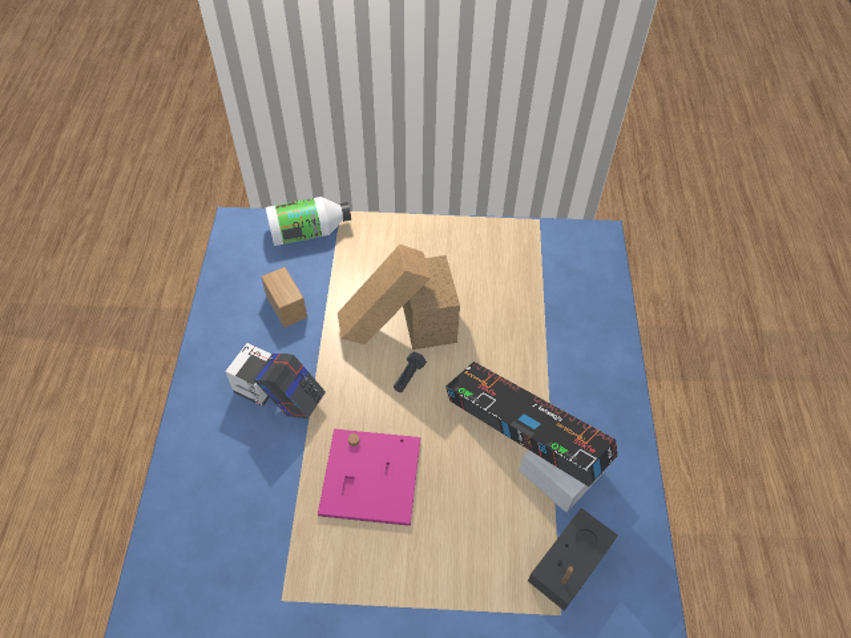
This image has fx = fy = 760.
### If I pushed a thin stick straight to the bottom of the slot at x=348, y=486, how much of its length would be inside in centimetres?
About 0.7 centimeters

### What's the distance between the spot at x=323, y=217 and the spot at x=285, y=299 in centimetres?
About 16.8 centimeters

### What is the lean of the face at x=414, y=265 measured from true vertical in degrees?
About 55°

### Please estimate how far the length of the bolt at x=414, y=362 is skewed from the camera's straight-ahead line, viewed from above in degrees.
About 27°

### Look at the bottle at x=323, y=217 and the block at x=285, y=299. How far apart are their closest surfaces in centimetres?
About 7.2 centimeters

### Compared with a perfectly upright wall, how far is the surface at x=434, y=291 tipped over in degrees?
About 90°

